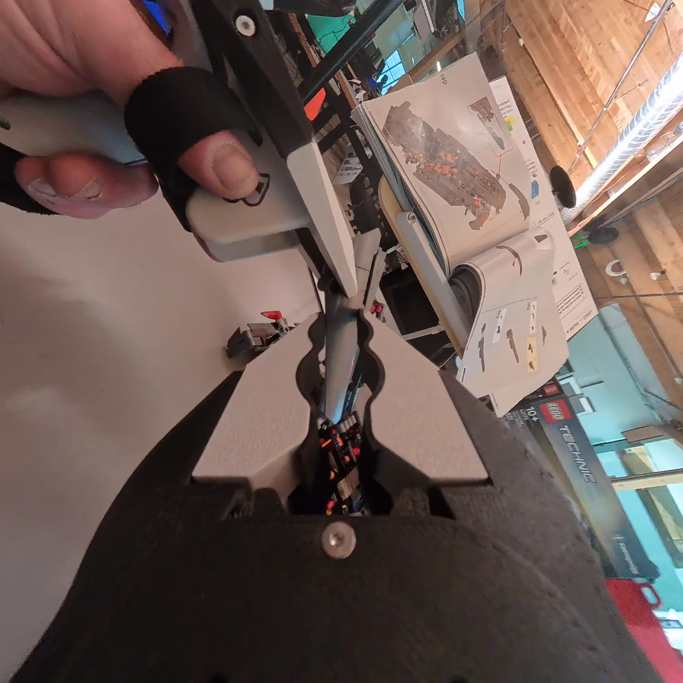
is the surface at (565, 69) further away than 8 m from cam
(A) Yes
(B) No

(B)

